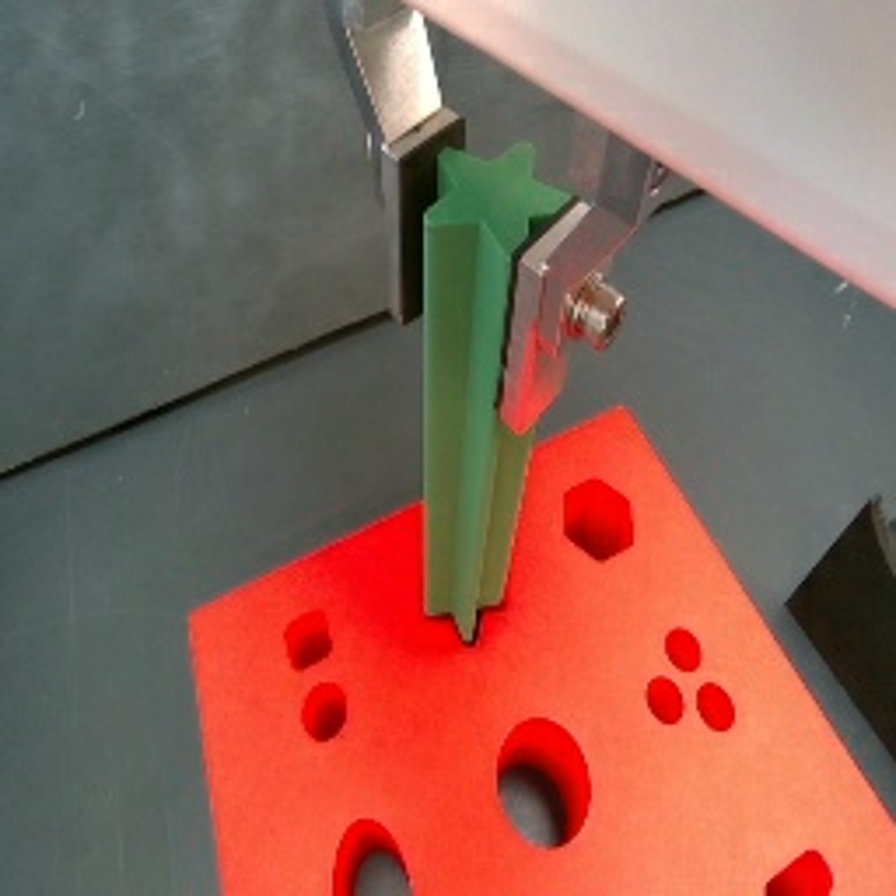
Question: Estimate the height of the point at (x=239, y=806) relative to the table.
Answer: 1.9 inches

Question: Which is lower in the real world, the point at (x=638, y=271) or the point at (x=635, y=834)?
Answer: The point at (x=638, y=271)

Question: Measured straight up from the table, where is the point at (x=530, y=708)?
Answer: 1.9 inches

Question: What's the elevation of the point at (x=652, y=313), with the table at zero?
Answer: 0.0 inches

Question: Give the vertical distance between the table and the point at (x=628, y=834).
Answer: 1.9 inches

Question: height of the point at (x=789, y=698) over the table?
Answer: 1.9 inches

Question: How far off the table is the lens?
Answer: 10.5 inches

